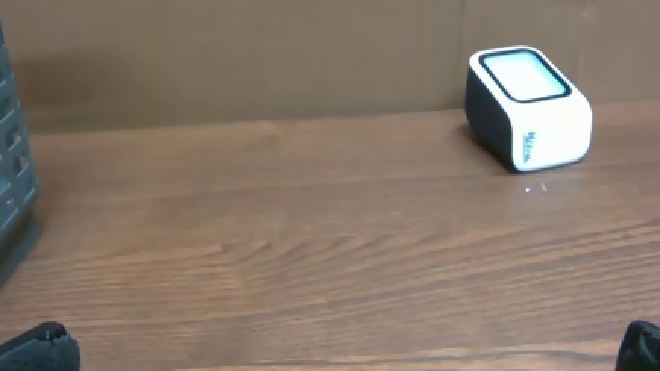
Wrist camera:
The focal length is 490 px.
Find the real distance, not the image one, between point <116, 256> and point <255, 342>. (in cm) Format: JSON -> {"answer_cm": 15.7}
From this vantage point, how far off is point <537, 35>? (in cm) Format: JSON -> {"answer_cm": 57.9}
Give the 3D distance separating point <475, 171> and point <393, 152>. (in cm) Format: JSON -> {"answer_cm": 9.1}
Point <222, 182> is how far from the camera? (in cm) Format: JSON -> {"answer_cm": 49.7}
